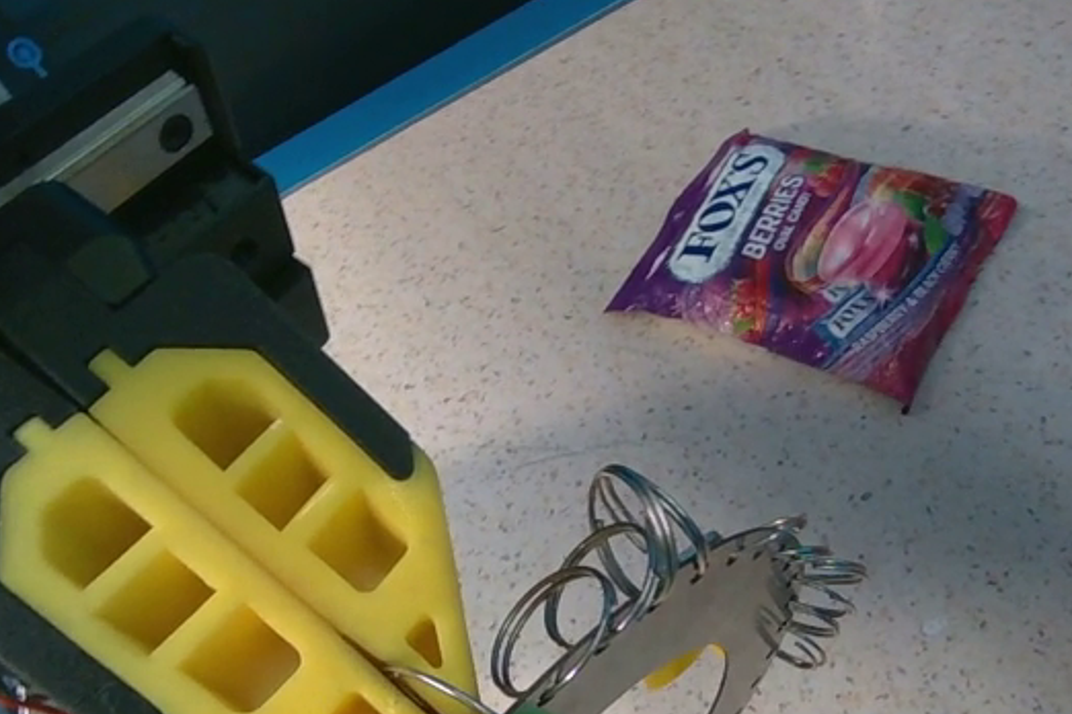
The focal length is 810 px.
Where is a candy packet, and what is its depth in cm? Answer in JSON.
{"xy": [836, 261], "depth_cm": 39.2}
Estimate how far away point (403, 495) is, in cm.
10.5
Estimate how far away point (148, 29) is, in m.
0.116
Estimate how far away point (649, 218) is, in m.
0.472
